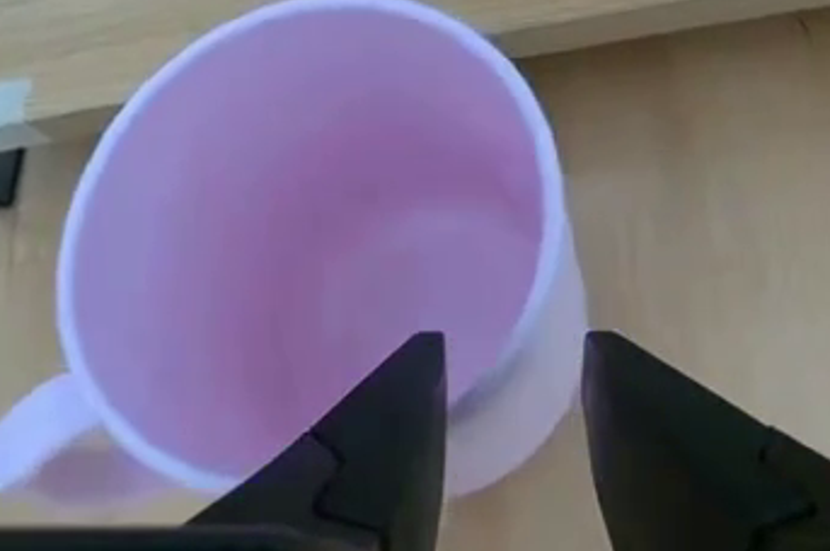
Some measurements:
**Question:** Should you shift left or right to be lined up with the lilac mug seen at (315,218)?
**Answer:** I'm going with left.

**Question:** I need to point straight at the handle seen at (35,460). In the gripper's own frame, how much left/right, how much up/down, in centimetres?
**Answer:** You'd move 8.4 cm left and 3.1 cm down.

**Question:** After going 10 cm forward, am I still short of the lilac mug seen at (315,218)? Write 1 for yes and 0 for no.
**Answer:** 0

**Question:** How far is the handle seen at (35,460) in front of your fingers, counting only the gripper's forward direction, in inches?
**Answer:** That'd be 0.7 in.

